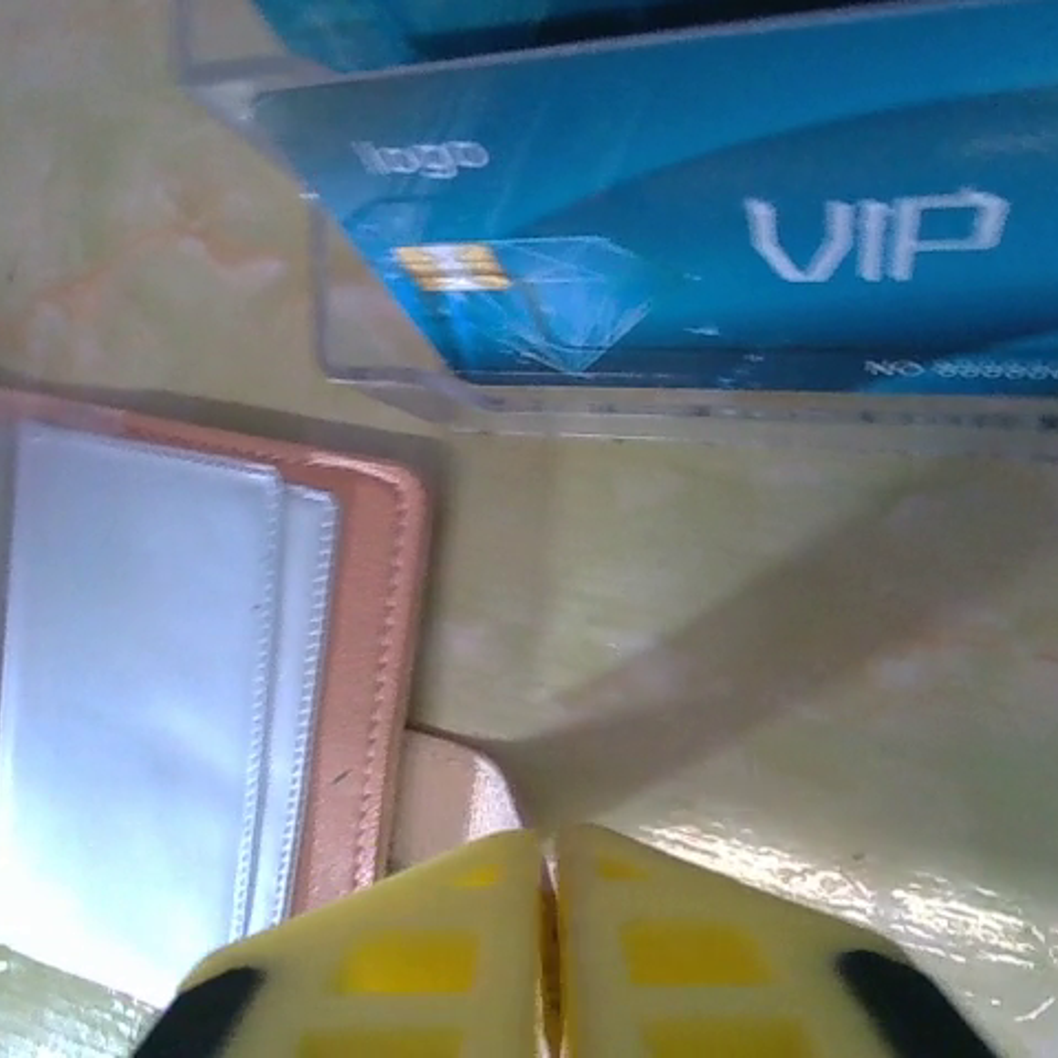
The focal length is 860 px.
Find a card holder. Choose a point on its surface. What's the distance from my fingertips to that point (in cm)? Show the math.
Where the fingertips would meet: pixel (546, 866), depth ≈ 9.3 cm
Card holder: pixel (115, 633), depth ≈ 14.3 cm
Forward = object depth - fingertip depth = 14.3 - 9.3 = 5.0 cm
Right of the fingertips ≈ -7.1 cm
Down from the fingertips ≈ -1.9 cm
Total distance = sqrt(forward^2 + right^2 + down^2) = sqrt(5.0^2 + (-7.1)^2 + (-1.9)^2) = 8.9 cm
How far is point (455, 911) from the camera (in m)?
0.072
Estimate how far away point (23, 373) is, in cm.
15.9
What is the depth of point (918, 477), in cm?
10.6
